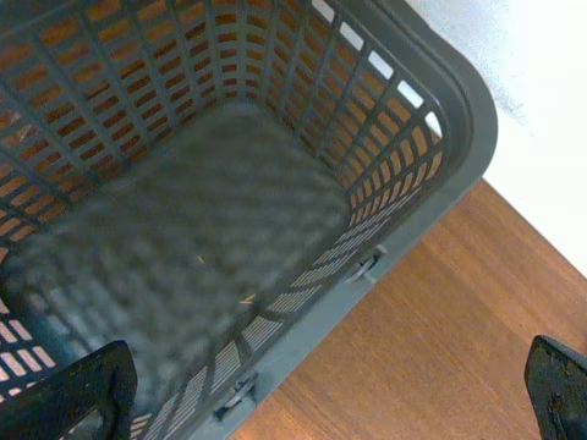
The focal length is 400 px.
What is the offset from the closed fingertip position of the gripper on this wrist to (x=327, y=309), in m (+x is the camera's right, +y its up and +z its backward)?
(0.011, -0.017, -0.131)

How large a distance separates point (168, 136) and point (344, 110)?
221 mm

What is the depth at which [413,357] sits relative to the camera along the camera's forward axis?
49.9 centimetres

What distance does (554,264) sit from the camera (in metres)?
0.554

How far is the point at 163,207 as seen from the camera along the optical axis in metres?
0.483

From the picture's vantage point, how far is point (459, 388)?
0.493 metres

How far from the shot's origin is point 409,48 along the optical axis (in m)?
0.292

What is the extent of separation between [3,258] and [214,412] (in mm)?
350

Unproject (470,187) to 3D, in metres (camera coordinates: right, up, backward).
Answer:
(0.117, 0.022, -0.252)

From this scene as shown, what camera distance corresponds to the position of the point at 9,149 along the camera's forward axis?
0.350 m

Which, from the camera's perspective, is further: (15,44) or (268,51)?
(268,51)

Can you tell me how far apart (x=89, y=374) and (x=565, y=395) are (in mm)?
96

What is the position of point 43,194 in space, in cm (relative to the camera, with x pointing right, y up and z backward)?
(-24.7, 2.5, -42.0)

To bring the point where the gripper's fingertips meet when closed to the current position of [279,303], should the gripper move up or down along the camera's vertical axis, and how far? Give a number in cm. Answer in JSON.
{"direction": "down", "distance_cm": 4.7}

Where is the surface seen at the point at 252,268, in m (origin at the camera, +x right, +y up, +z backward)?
(-0.047, -0.057, -0.475)

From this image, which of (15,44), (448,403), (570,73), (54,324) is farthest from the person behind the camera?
(448,403)

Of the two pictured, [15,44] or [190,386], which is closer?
[15,44]

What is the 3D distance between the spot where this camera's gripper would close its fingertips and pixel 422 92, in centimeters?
26.6

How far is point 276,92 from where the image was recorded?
478mm

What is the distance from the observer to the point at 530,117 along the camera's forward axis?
1.495ft

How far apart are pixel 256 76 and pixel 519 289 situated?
18.08 inches

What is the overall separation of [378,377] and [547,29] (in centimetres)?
43.2

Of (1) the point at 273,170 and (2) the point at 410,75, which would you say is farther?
(1) the point at 273,170

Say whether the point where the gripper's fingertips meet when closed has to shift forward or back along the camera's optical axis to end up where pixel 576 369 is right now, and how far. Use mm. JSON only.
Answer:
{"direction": "back", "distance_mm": 23}

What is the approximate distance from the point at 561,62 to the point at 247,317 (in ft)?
1.427

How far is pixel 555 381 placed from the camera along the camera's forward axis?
7.7cm

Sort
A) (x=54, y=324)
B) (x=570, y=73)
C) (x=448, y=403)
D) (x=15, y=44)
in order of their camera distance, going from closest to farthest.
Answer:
(x=15, y=44) → (x=570, y=73) → (x=54, y=324) → (x=448, y=403)
